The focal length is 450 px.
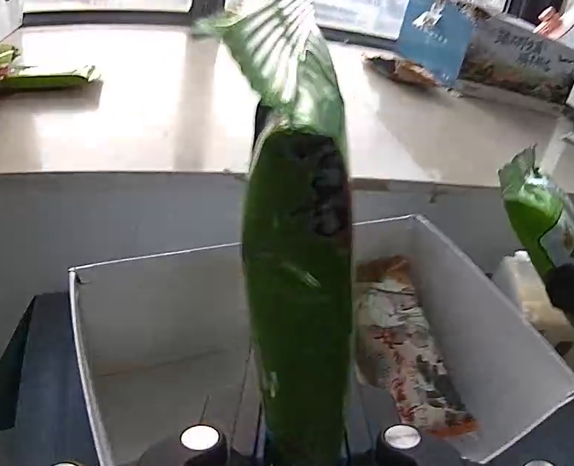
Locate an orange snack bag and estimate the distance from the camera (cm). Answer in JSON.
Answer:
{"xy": [403, 343], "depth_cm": 33.3}

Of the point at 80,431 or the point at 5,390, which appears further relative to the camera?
the point at 5,390

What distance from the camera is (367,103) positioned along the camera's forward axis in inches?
22.25

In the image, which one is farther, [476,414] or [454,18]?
[454,18]

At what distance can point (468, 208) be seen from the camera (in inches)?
17.80

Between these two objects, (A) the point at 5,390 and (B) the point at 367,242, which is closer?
(B) the point at 367,242

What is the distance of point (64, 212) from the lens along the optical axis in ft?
1.122

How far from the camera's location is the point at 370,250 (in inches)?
14.83

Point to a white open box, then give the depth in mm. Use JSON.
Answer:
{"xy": [498, 343], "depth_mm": 313}

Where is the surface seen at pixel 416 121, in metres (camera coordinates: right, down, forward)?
(0.166, -0.144, 0.551)

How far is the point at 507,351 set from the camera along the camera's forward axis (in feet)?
1.001

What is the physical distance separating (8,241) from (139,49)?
0.380m

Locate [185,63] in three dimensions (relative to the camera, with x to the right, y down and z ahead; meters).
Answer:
(-0.140, -0.232, 0.577)

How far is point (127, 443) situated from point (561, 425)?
1.291 feet

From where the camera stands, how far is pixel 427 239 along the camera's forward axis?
0.374 meters

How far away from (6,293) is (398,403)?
367mm

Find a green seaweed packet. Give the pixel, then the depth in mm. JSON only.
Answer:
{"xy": [300, 284], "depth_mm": 58}

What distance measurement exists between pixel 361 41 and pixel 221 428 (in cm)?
91.7

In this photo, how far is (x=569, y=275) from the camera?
0.151 meters

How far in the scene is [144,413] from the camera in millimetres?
312
